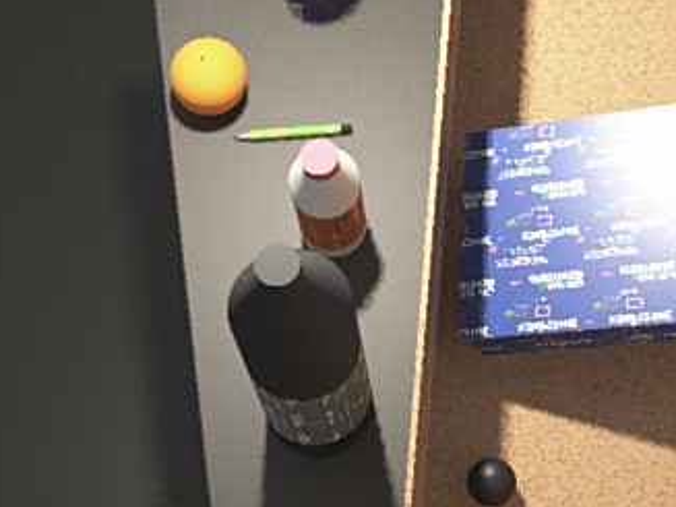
Q1. What's the distance from my viewpoint to the pen at pixel 296,131? Use a full sentence.
A1. In this image, the depth of the pen at pixel 296,131 is roughly 4.9 ft.

Q2. The spot at pixel 96,160 vs the spot at pixel 211,282, which is nearer the lens? Use a full sentence.
A2. Comparing the spot at pixel 96,160 and the spot at pixel 211,282, the smaller distance from the camera belongs to the spot at pixel 211,282.

Q3. Depth of the bottle at pixel 302,350 from the viewer? Use a full sentence.
A3. The estimated depth of the bottle at pixel 302,350 from the camera is 3.8 ft.

Q4. Give me the range from the camera to the ball at pixel 490,483. Use a full sentence.
A4. Seen from the camera, the ball at pixel 490,483 lies at a depth of 4.4 ft.

Q5. I need to know if the spot at pixel 240,311 is closer than 2 ft to the camera. Reply YES or NO.
A5. NO

Q6. What's the distance from my viewpoint to the spot at pixel 189,92? Use a full sentence.
A6. Looking through the camera, the spot at pixel 189,92 is about 4.8 ft away.

Q7. What's the range from the camera to the spot at pixel 652,58? Use a full sentence.
A7. Along the camera's viewing axis, the spot at pixel 652,58 is 4.9 ft out.

